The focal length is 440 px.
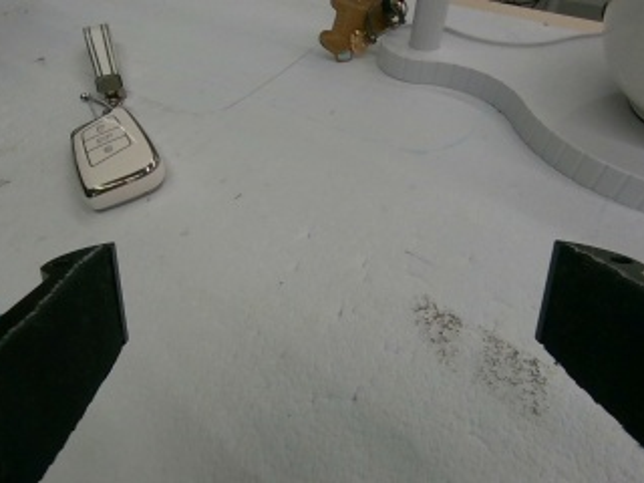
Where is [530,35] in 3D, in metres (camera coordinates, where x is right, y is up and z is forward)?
(0.151, 0.151, 0.332)

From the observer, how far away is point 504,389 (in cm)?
15.4

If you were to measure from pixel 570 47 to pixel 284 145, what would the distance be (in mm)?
201

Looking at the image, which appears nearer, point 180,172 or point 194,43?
point 180,172

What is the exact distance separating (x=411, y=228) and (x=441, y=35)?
157mm

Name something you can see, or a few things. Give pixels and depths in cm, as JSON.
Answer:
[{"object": "fob", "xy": [113, 153], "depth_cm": 20.6}]

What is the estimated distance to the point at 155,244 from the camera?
191mm

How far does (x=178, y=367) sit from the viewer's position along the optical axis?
0.153 meters

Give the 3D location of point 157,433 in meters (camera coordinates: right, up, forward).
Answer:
(-0.053, -0.063, 0.138)

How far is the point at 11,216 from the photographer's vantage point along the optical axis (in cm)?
19.9

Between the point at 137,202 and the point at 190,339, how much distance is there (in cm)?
8.4

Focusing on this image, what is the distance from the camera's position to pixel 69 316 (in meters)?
0.070

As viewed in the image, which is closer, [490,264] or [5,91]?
[490,264]

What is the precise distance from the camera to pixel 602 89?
259 mm

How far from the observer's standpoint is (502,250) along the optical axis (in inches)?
7.67

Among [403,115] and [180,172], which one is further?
[403,115]

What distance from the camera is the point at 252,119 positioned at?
25.8 cm

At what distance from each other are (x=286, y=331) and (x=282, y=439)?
0.039m
